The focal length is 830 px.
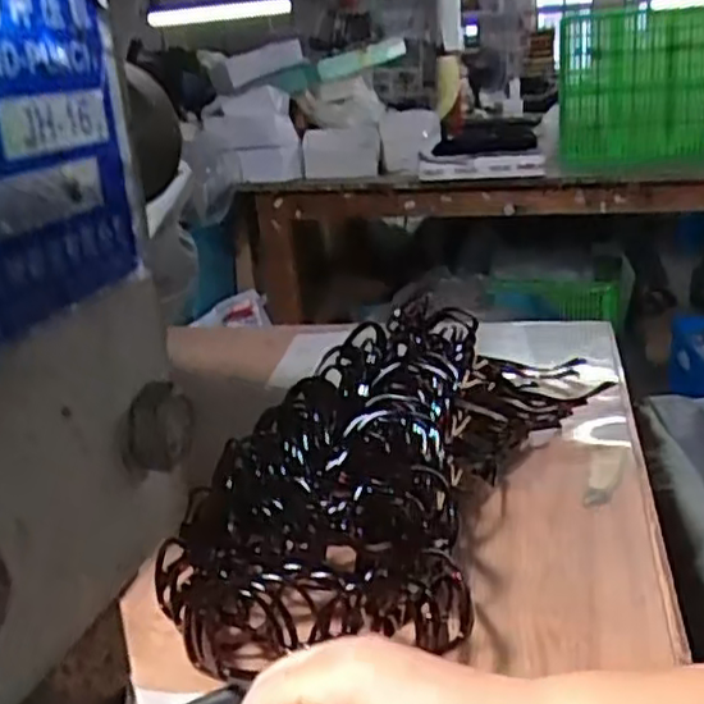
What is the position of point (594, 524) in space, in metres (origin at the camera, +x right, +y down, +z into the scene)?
(0.174, 0.124, 0.595)

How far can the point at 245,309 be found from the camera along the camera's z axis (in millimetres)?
2400

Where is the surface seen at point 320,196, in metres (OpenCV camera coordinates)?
(-0.093, -0.463, 2.487)

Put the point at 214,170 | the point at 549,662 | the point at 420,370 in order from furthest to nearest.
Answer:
1. the point at 214,170
2. the point at 420,370
3. the point at 549,662

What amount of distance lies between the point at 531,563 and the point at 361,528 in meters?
0.125

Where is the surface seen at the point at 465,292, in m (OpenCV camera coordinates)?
(0.335, -0.176, 2.460)

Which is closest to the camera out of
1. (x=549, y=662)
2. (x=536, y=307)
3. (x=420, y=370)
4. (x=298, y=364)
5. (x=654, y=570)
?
(x=549, y=662)

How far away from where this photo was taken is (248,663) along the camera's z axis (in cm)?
47.7

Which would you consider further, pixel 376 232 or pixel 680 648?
pixel 376 232

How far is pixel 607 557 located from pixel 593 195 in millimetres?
2020

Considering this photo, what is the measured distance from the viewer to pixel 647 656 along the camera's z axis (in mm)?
451

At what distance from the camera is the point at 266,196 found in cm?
246.9

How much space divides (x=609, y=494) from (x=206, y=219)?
2.021 m

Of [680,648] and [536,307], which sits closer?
[680,648]

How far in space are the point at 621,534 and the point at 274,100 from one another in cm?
201.9

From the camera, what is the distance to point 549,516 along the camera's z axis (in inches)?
23.79

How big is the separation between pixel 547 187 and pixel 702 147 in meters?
0.633

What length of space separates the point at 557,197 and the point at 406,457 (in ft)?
6.279

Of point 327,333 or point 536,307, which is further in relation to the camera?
point 536,307

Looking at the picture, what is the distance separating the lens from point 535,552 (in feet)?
1.842

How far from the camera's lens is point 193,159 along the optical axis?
2501mm

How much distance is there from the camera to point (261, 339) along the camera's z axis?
1.056m

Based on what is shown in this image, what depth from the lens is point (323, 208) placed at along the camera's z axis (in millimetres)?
2469
